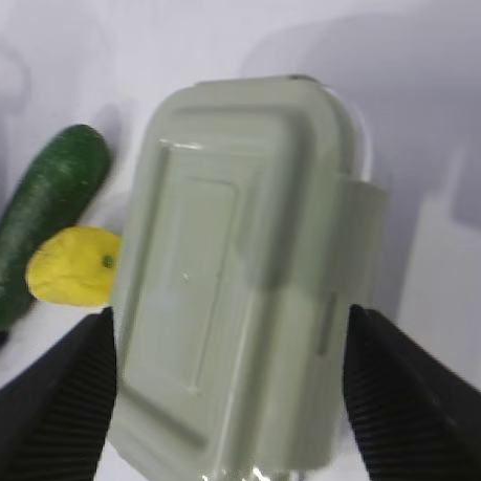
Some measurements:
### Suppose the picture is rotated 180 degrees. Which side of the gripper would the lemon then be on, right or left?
Right.

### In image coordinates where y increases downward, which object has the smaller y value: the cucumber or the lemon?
The cucumber.

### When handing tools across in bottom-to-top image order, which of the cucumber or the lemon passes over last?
The cucumber.

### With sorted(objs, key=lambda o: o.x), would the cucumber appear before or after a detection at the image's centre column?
Before.

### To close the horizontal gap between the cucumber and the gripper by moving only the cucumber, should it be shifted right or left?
Right.

